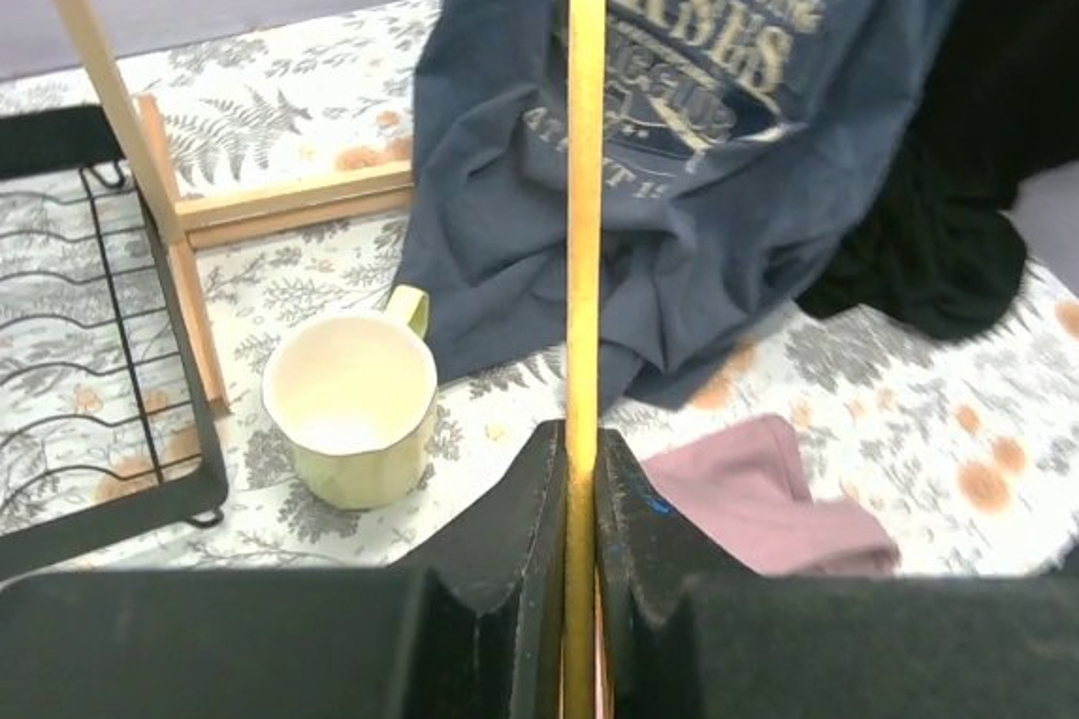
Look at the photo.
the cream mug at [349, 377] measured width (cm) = 8.0
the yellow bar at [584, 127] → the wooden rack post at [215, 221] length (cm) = 45.2
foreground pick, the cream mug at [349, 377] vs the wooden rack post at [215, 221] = cream mug
